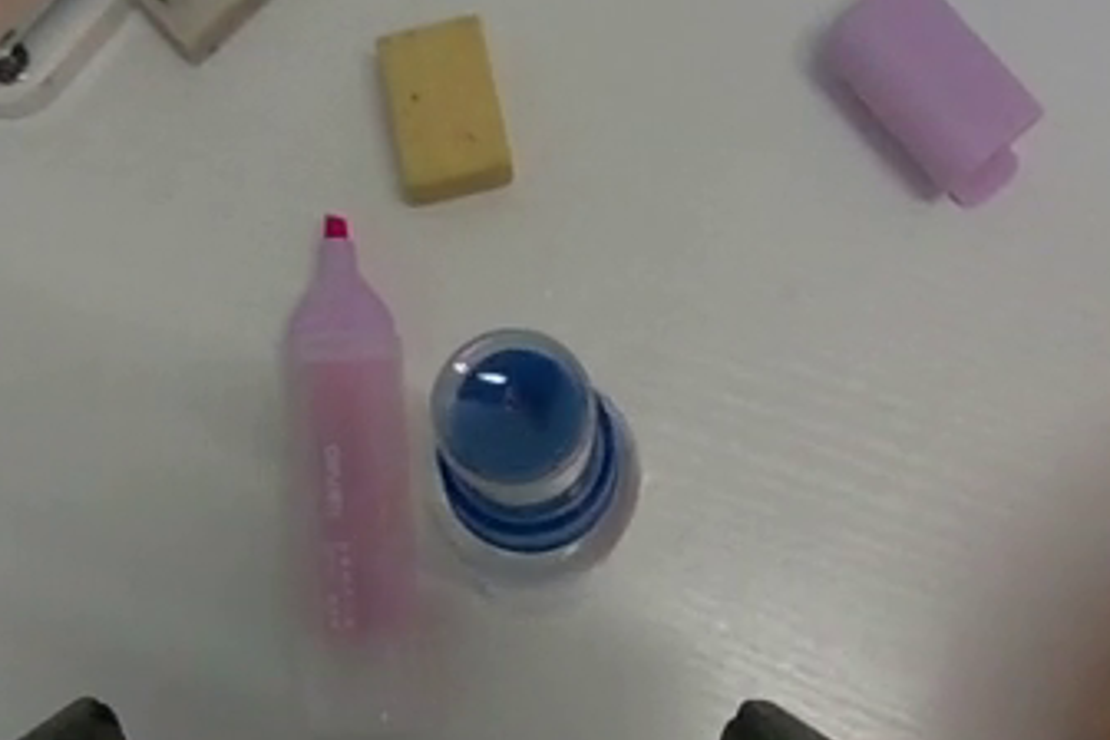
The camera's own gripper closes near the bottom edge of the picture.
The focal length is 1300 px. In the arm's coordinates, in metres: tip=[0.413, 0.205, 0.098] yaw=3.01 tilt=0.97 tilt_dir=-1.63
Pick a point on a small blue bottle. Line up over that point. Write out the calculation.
Small blue bottle: pixel (533, 450)
Spot straight below the gripper: (479, 715)
Gap right in the picture ~ 0.014 m
Gap up in the picture ~ 0.029 m
Picture right, in the arm's axes = (cos(yaw), sin(yaw)) = (cos(3.01), sin(3.01)) = (-0.991, 0.131)
Picture up, in the arm's axes = (-sin(yaw), cos(yaw)) = (-0.131, -0.991)
Move = gap right * picture right + gap up * picture up = 0.014 * (-0.991, 0.131) + 0.029 * (-0.131, -0.991) = (-0.018, -0.027) m
Target = tip + move = (0.413, 0.205) + (-0.018, -0.027) = (0.395, 0.178) m
Distance to move = sqrt((-0.018)**2 + (-0.027)**2) = 0.032 m
Lined up to begin with (within 0.02 m)? 0.032 >= 0.02, so no
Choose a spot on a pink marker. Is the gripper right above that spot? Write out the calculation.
Pink marker: pixel (358, 536)
Spot straight below the gripper: (479, 715)
Gap right in the picture ~ -0.024 m
Gap up in the picture ~ 0.035 m
Picture right, in the arm's axes = (cos(yaw), sin(yaw)) = (cos(3.01), sin(3.01)) = (-0.991, 0.131)
Picture up, in the arm's axes = (-sin(yaw), cos(yaw)) = (-0.131, -0.991)
Move = gap right * picture right + gap up * picture up = -0.024 * (-0.991, 0.131) + 0.035 * (-0.131, -0.991) = (0.019, -0.038) m
Target = tip + move = (0.413, 0.205) + (0.019, -0.038) = (0.432, 0.167) m
Distance to move = sqrt(0.019**2 + (-0.038)**2) = 0.042 m
Lined up (within 0.02 m)? 0.042 >= 0.02, so no
